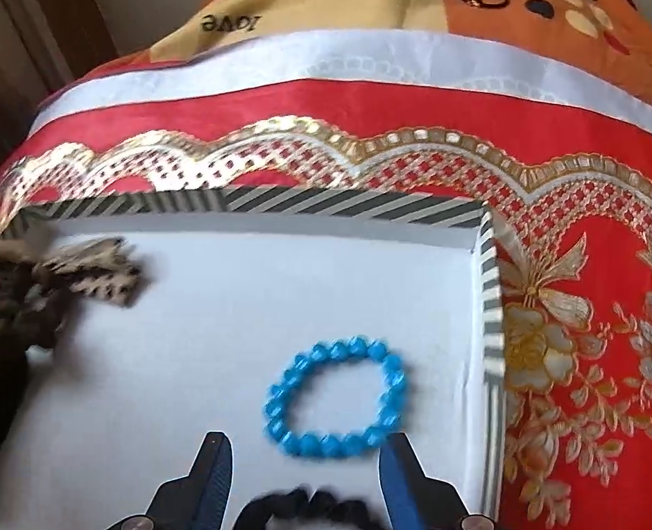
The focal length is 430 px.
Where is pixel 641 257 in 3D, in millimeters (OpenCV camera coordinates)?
(193, -14, 212)

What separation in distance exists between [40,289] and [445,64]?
0.30 m

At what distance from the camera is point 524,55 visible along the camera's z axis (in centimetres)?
25.5

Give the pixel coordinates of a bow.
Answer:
(66, 282)

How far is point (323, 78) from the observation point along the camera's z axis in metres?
0.28

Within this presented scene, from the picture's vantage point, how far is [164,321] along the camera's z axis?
0.735ft

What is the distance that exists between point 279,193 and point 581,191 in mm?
184

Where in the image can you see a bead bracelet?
[337,393]

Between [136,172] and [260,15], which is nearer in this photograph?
[136,172]

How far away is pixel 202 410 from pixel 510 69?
286 millimetres

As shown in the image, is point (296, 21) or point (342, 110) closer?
point (342, 110)

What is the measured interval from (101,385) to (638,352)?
291mm

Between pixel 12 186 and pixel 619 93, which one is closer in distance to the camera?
pixel 619 93

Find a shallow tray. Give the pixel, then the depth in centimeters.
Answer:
(493, 331), 16.6 centimeters

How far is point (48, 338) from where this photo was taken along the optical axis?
0.21m

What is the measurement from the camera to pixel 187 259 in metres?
0.25

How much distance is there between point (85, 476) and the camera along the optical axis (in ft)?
0.55

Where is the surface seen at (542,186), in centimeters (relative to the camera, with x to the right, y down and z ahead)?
(13.3, -5.3, 23.9)

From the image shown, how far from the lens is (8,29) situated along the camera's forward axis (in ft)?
1.47

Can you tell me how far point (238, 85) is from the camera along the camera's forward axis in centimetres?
30.4
